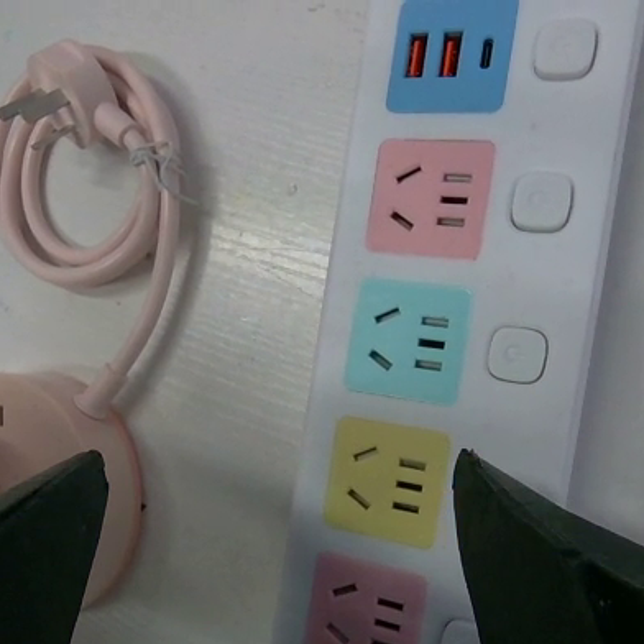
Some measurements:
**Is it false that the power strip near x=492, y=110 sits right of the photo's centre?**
no

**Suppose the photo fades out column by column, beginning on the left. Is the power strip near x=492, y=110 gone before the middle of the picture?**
no

